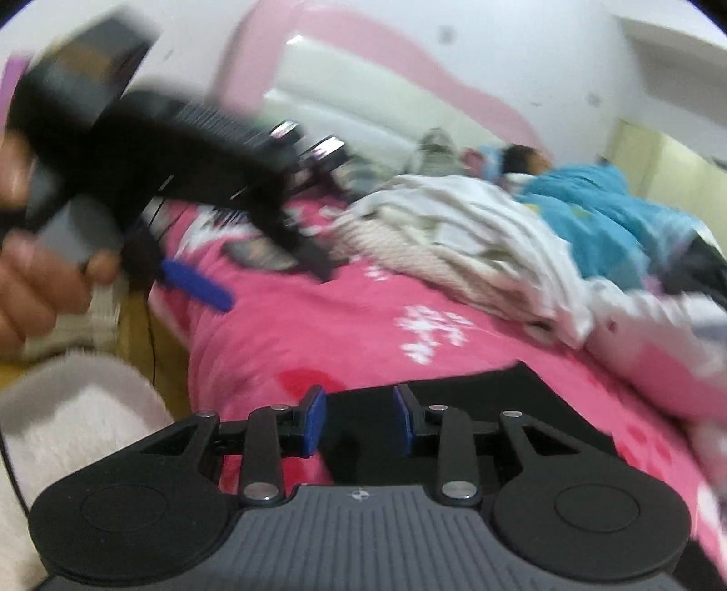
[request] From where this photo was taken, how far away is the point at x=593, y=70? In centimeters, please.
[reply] 121.2 cm
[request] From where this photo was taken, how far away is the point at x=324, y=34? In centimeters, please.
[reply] 71.9 cm
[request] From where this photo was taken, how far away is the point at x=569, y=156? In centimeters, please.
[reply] 146.9 cm
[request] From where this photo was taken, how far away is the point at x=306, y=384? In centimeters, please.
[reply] 21.5 cm
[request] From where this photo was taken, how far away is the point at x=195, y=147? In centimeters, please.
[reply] 10.1 cm
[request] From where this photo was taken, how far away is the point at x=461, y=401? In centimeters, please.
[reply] 24.6 cm
